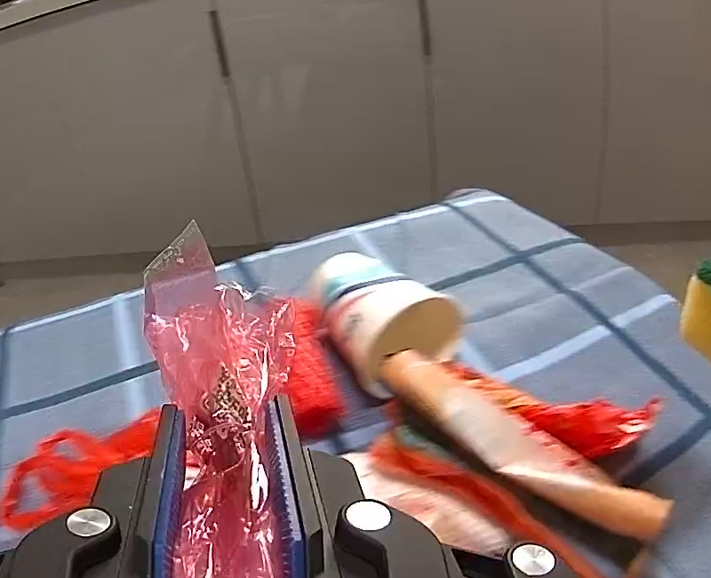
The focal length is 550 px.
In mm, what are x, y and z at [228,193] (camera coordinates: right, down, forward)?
(-292, -224, 1247)

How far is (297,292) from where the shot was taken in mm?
414

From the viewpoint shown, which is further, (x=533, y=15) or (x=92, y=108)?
(x=92, y=108)

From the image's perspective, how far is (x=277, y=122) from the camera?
45.35 inches

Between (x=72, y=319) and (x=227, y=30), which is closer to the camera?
(x=72, y=319)

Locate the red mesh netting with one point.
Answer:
(306, 373)

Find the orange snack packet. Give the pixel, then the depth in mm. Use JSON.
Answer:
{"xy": [519, 453], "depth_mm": 238}

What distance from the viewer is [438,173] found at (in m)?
1.225

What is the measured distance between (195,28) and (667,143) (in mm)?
1134

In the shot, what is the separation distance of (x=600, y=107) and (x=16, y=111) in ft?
4.551

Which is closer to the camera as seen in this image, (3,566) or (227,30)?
(3,566)

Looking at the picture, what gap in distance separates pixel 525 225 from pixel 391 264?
14.1 centimetres

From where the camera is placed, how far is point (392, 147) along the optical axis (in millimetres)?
1190

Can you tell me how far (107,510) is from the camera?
2.93 inches

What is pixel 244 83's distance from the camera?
3.611 feet

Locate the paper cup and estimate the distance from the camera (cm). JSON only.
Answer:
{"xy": [381, 319], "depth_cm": 29.8}

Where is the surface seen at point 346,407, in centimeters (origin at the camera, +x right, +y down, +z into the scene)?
(-0.4, 7.0, 32.1)

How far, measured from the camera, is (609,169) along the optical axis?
3.976 ft

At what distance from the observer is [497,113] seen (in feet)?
3.743

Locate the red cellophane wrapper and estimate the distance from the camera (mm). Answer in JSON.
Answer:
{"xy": [217, 497], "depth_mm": 103}

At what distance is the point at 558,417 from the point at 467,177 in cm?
102.6
